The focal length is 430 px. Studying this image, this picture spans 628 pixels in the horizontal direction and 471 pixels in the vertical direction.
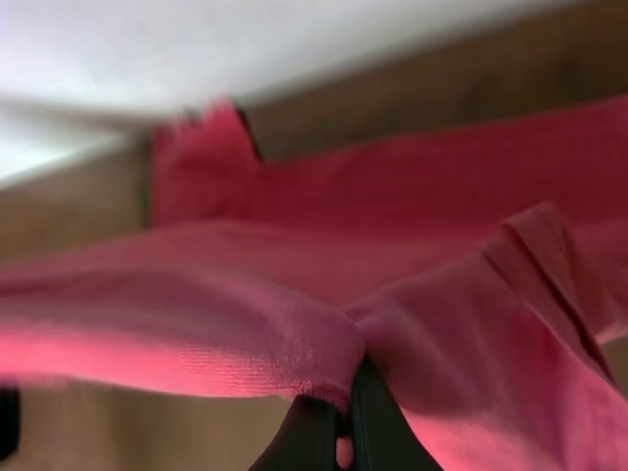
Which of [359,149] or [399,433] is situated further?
[359,149]

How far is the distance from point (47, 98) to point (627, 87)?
0.683 m

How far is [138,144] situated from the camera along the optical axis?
0.749 meters

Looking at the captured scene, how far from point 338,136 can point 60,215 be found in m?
0.624

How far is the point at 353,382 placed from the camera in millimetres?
79

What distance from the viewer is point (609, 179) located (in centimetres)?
35.6

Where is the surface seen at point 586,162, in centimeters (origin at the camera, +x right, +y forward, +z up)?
(24.8, 36.7, 6.6)

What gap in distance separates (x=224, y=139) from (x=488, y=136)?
0.369 metres

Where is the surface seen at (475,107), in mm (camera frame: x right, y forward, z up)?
(170, 435, 134)

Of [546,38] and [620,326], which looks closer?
[620,326]

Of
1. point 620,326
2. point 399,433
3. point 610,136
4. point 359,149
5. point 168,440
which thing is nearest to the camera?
point 399,433

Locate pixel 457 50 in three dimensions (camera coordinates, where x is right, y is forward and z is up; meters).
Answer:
(0.158, 0.454, 0.204)

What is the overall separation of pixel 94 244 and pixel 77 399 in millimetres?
266

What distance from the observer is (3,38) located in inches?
18.45

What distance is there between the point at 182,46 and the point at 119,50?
7.2cm

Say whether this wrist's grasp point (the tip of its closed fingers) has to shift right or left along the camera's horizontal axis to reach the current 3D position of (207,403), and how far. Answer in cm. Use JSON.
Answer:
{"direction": "left", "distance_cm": 14.8}

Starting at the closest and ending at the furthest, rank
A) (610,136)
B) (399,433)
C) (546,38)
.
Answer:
(399,433) → (610,136) → (546,38)

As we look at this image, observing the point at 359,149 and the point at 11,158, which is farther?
the point at 11,158

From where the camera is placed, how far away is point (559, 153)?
381 mm

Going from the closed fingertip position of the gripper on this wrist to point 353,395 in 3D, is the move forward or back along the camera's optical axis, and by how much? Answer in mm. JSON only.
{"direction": "back", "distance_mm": 21}

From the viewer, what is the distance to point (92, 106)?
614 millimetres

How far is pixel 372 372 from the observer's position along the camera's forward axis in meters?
0.082

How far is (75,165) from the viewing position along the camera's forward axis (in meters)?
0.848

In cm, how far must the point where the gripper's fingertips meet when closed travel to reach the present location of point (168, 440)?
61.5

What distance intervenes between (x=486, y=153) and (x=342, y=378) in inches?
15.62

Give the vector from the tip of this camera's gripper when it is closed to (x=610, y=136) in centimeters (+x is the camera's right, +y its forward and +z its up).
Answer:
(26.0, 26.6, 12.3)

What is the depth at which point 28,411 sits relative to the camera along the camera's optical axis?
2.688 ft
